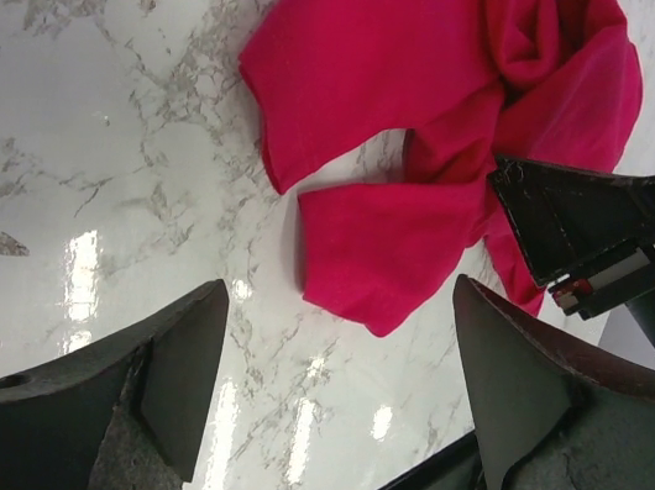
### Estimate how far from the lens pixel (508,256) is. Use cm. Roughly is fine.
36 cm

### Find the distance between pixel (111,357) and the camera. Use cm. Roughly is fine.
9 cm

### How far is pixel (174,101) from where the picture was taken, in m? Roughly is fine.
0.17 m

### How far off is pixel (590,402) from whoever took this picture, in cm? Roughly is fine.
7 cm

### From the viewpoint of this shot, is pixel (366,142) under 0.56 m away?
Yep

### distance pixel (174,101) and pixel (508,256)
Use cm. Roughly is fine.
28 cm

